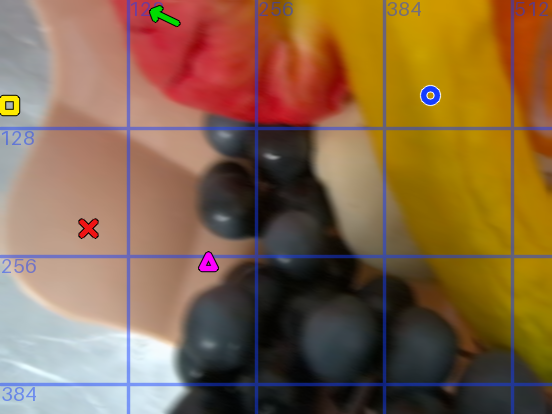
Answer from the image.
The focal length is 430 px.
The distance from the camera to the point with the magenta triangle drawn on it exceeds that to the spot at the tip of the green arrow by 0.062 metres.
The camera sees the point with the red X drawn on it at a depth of 0.138 metres.
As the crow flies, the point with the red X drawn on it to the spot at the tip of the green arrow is 0.069 metres.
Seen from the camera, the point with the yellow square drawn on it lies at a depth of 0.196 metres.
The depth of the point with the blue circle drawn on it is 0.065 metres.
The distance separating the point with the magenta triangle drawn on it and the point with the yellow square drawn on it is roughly 0.106 metres.
